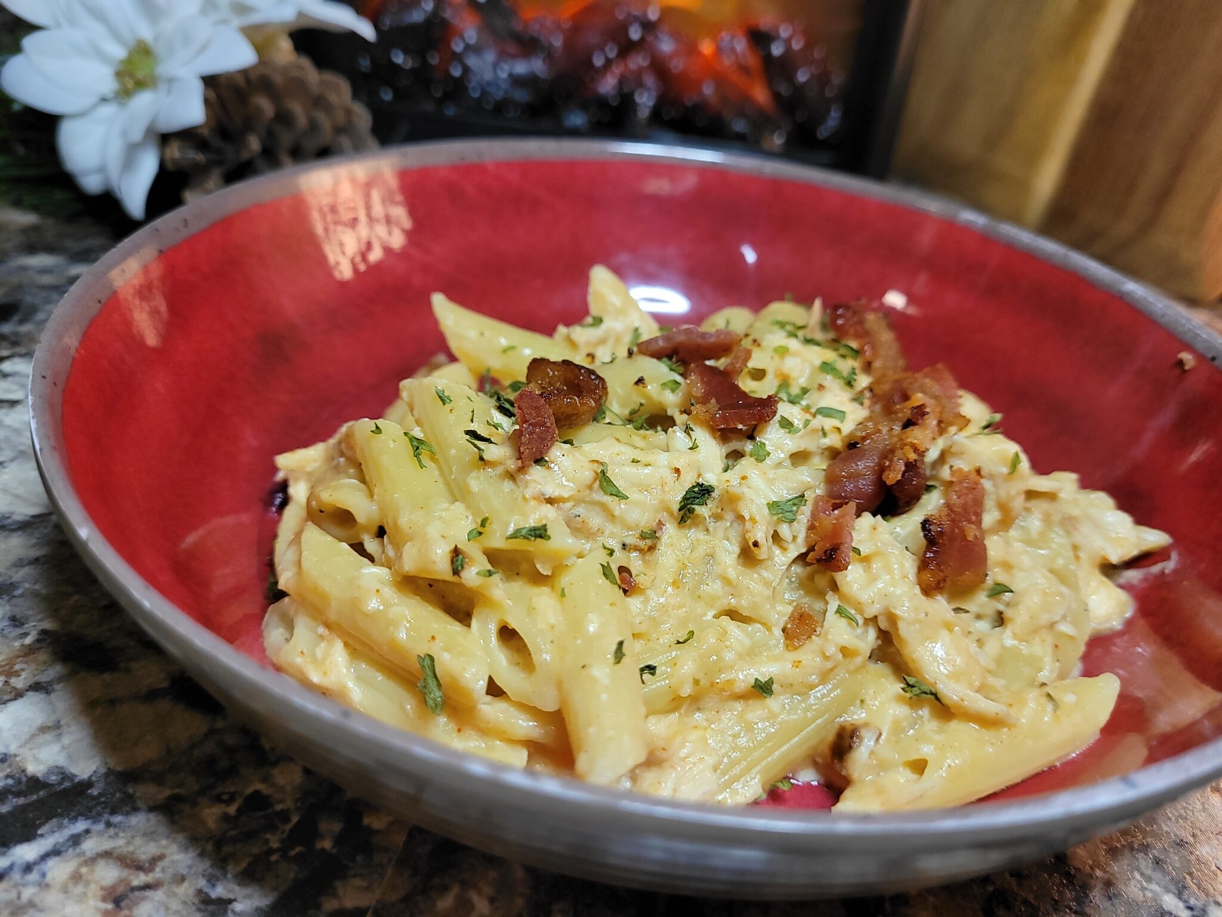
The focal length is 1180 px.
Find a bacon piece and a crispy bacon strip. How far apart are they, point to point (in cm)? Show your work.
Bacon piece: pixel (954, 537), depth ≈ 19.8 cm
Crispy bacon strip: pixel (896, 440), depth ≈ 20.8 cm
Difference across the image ≈ 1.8 cm
Depth difference = 20.8 - 19.8 = 1.0 cm
Total distance = √(difference across the image² + depth difference²) = √(1.8² + 1.0²) = 2.1 cm
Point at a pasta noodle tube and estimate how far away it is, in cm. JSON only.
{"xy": [983, 750], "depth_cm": 17.9}
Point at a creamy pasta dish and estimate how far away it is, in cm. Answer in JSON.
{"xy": [704, 560], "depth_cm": 19.4}
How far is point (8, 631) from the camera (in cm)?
18.6
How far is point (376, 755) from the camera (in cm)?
13.5
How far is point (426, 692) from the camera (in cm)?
17.1
